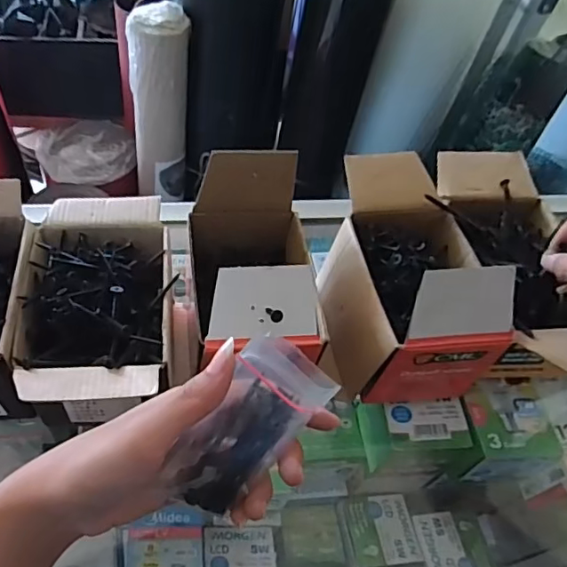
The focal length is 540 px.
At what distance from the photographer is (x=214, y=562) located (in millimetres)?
428

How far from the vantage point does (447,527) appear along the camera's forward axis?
1.616ft

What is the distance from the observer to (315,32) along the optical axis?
1.20 meters

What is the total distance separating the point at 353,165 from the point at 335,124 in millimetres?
880

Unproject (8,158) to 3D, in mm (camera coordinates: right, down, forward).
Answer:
(-695, -312, 1316)

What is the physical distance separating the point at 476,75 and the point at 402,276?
4.950ft

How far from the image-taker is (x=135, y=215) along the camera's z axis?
0.38 meters

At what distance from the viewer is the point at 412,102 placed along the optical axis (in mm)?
1326

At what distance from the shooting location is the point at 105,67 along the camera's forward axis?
1.52 m

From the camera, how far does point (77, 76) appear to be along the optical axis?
151.4cm

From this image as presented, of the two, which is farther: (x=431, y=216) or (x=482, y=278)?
(x=431, y=216)

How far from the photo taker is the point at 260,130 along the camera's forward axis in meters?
1.36

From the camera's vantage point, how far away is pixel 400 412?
1.398ft

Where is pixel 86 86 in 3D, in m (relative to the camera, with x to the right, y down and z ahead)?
(-0.565, -0.550, 1.539)

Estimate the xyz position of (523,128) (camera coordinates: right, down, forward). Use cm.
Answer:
(39.9, -25.6, 104.5)

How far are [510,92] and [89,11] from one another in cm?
106.7

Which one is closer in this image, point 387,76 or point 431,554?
point 431,554

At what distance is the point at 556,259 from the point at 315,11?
94.7cm

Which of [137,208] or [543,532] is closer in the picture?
[137,208]

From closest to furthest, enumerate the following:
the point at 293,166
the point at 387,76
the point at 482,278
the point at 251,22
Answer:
the point at 482,278 < the point at 293,166 < the point at 251,22 < the point at 387,76

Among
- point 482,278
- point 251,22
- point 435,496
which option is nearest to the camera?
point 482,278

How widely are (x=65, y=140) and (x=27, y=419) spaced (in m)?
1.23

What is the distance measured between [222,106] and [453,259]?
0.95 metres
